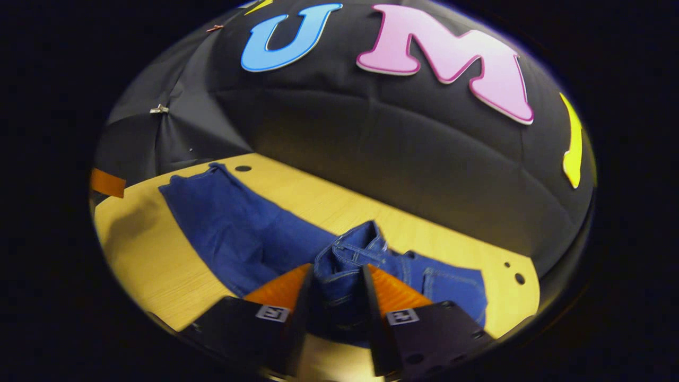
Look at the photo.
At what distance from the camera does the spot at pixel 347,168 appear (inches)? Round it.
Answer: 15 inches
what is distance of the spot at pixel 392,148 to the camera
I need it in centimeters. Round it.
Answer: 32 centimeters
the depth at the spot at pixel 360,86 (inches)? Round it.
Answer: 10 inches
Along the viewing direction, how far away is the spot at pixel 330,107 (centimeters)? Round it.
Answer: 32 centimeters
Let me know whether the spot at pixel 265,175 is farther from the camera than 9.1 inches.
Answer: Yes
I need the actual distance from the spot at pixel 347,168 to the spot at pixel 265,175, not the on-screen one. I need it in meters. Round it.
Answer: 0.21 meters
